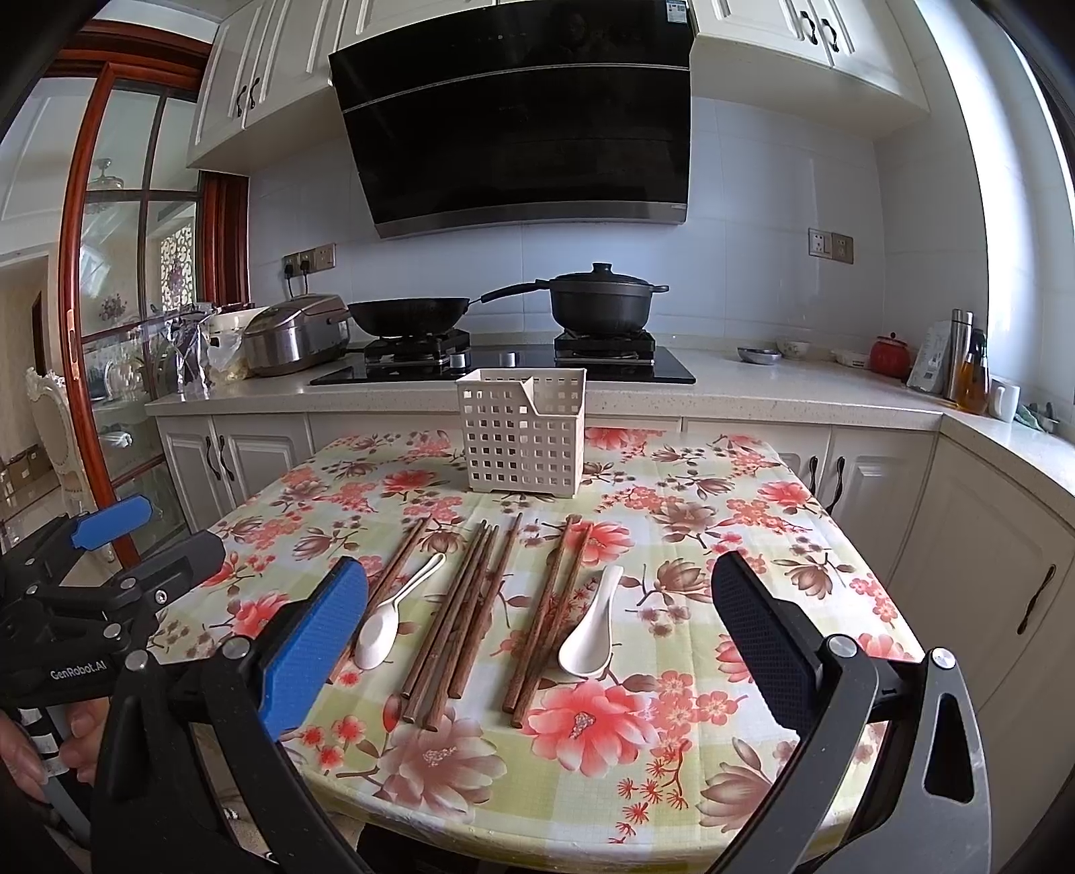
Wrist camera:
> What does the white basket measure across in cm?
14.7 centimetres
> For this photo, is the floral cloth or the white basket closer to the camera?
The floral cloth
